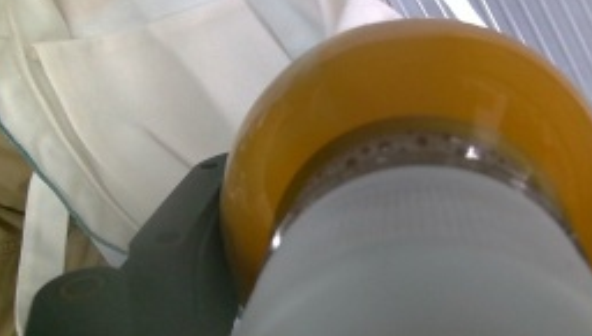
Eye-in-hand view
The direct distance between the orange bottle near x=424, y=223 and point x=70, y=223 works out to 32.6 cm.
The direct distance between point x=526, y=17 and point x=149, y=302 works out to 28.2 cm.
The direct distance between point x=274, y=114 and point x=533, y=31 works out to 25.9 cm.
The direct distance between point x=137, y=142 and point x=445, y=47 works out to 26.7 cm.
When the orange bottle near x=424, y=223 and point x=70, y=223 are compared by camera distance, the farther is point x=70, y=223.
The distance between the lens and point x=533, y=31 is 28.3 cm.
